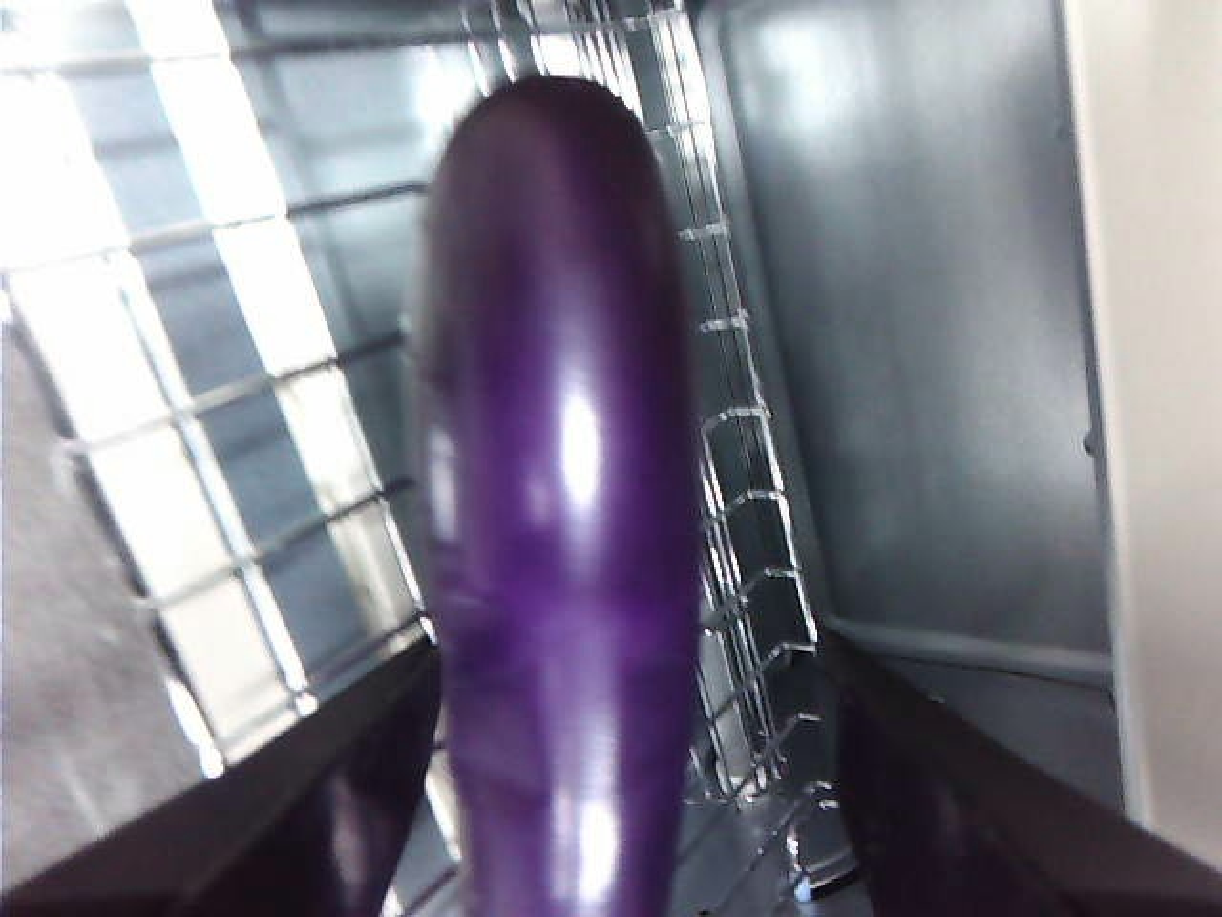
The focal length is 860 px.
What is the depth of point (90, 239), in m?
0.18
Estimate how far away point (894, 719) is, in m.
0.09
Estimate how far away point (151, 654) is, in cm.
18.9
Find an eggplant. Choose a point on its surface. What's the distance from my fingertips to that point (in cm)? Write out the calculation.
Where the fingertips would meet: at (633, 662), depth ≈ 12.3 cm
Eggplant: at (554, 329), depth ≈ 10.2 cm
Ahead = object depth - fingertip depth = 10.2 - 12.3 = -2.1 cm
Right of the fingertips ≈ -1.0 cm
Down from the fingertips ≈ -4.5 cm
Distance = √(ahead² + right² + down²) = √((-2.1)² + (-1.0)² + (-4.5)²) = 5.1 cm
